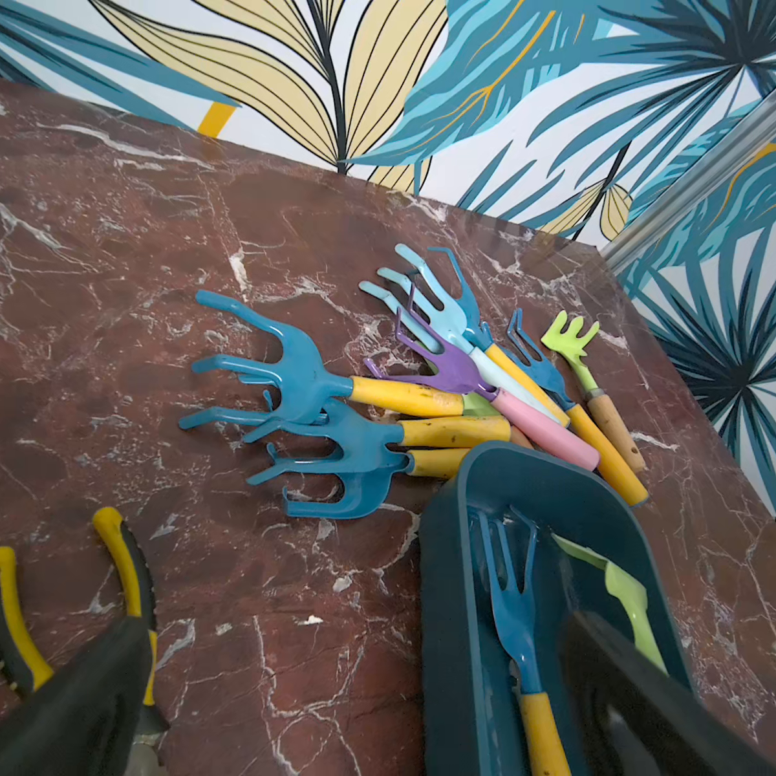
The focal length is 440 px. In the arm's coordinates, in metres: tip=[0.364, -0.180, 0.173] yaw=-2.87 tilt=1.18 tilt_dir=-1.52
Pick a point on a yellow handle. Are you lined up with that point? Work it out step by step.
Yellow handle: pixel (405, 397)
Spot straight below the gripper: (200, 691)
Offset right in the image ≈ 0.110 m
Offset up in the image ≈ 0.180 m
Image right, in the arm's axes = (cos(yaw), sin(yaw)) = (cos(-2.87), sin(-2.87)) = (-0.963, -0.268)
Image up, in the arm's axes = (-sin(yaw), cos(yaw)) = (0.268, -0.963)
Move = offset right * image right + offset up * image up = 0.110 * (-0.963, -0.268) + 0.180 * (0.268, -0.963) = (-0.058, -0.203) m
Target = tip + move = (0.364, -0.180) + (-0.058, -0.203) = (0.306, -0.383) m
Length of the move = sqrt((-0.058)^2 + (-0.203)^2) = 0.211 m
Lined up (within 0.02 m)? 0.211 >= 0.02, so no
